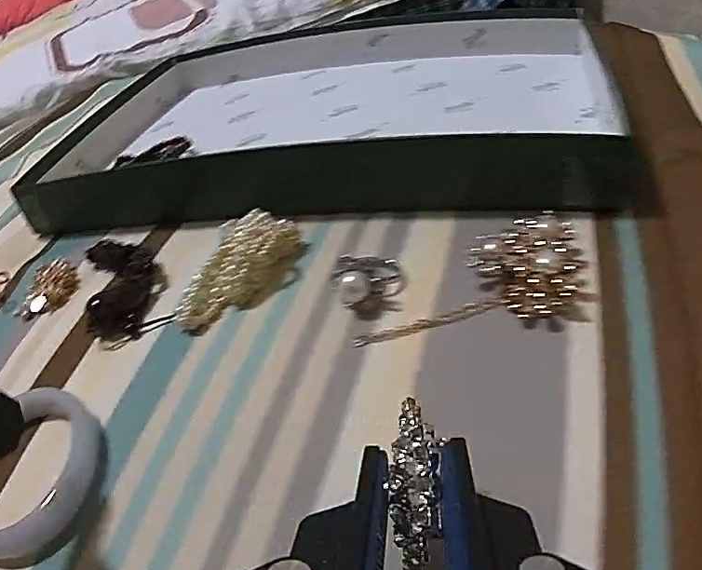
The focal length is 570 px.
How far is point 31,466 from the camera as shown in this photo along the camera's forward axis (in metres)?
0.173

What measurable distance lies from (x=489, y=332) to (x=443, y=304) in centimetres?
2.1

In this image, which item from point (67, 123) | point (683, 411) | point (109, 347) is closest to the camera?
point (683, 411)

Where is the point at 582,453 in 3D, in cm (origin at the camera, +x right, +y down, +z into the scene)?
(6.0, 4.4, 13.6)

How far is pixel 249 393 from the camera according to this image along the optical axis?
0.180m

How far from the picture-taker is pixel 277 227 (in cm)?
22.4

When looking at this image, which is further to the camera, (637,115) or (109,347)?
(637,115)

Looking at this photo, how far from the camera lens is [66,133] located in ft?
1.538

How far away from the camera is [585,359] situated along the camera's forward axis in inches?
6.29

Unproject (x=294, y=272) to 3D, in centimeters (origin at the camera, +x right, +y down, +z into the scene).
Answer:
(-2.2, -0.5, 22.5)

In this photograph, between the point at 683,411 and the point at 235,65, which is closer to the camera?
the point at 683,411

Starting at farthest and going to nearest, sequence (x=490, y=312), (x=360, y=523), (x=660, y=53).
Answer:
(x=660, y=53) > (x=490, y=312) > (x=360, y=523)

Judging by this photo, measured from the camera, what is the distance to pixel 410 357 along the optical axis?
177 millimetres

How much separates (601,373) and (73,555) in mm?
168

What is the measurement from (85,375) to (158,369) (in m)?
0.035

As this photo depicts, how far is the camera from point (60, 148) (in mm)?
331

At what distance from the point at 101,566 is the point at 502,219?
19.1cm

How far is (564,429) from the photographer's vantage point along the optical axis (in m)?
0.143

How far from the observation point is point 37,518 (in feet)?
0.473

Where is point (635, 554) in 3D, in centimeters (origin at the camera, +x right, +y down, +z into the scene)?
(6.5, 6.3, 11.0)

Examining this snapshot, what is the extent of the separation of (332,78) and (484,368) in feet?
0.958

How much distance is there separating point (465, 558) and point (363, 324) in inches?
4.86

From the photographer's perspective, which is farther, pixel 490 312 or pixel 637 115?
pixel 637 115
